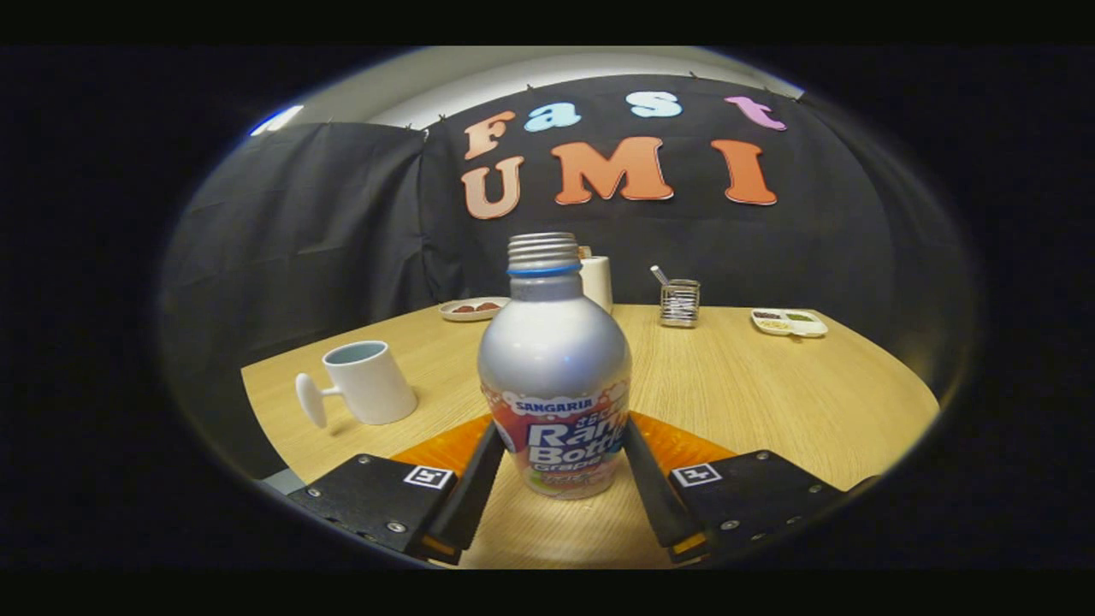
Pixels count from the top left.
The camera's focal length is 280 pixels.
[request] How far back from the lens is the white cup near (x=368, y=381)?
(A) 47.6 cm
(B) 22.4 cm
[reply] (B)
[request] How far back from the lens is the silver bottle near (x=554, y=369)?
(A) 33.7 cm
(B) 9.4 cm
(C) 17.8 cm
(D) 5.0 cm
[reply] (B)
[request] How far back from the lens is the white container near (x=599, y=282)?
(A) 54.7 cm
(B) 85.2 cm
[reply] (A)
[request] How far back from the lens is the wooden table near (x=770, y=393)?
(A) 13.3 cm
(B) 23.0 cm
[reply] (B)
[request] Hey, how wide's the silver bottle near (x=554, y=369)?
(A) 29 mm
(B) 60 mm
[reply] (B)
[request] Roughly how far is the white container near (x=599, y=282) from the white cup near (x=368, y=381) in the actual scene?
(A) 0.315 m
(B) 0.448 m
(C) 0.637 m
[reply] (B)
